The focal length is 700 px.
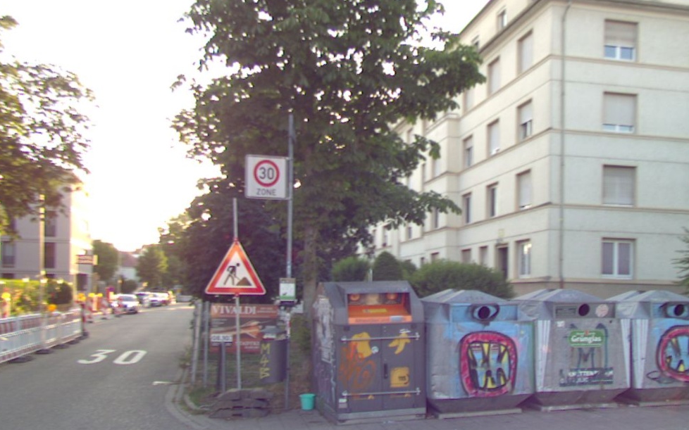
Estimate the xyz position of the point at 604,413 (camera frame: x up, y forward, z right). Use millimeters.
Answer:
(-2662, 9432, 3596)

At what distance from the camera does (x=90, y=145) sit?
20.1 meters

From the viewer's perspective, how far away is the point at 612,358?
9.45 meters

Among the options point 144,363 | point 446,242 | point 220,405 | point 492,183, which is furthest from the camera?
point 446,242

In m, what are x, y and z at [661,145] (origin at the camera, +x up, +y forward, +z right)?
(2.86, 29.88, 13.49)

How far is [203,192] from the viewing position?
20.4 m

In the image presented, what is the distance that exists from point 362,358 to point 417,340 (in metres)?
0.75

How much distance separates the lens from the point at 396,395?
890cm

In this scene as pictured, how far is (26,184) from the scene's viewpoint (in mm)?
18608

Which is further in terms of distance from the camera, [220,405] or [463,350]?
[220,405]

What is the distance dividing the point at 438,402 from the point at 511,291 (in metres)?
23.8

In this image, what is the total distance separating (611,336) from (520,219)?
22.1 m

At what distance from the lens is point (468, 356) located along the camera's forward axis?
8.95 meters

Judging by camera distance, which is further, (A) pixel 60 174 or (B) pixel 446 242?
(B) pixel 446 242

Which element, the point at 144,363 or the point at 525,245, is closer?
the point at 144,363

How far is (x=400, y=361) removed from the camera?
8936 mm

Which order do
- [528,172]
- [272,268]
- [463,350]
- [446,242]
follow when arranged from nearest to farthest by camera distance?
[463,350] < [272,268] < [528,172] < [446,242]

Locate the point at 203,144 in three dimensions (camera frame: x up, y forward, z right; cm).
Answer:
(175, 1866, -366)

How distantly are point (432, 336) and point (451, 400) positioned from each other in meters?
0.87

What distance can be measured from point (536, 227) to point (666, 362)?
2031cm

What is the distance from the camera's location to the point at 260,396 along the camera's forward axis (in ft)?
36.4

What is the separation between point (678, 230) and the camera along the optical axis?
29.6 metres

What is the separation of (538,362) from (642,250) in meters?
22.3
